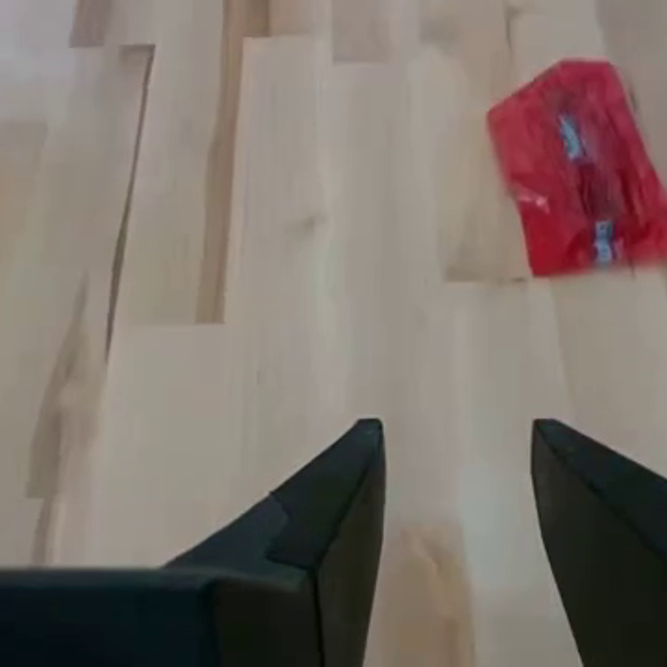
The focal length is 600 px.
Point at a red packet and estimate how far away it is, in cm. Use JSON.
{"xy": [586, 167], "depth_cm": 25.7}
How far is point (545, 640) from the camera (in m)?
0.191
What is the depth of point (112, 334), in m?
0.233
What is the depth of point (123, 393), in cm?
22.3
